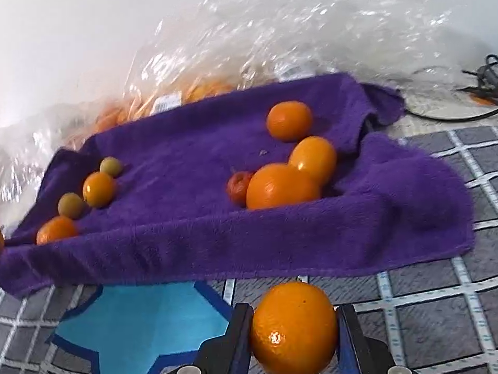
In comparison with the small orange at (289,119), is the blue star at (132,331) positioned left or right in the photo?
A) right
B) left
B
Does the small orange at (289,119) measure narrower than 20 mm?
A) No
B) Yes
A
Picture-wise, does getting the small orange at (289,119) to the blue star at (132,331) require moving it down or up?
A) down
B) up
A
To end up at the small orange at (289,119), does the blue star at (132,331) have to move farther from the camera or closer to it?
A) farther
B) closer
A
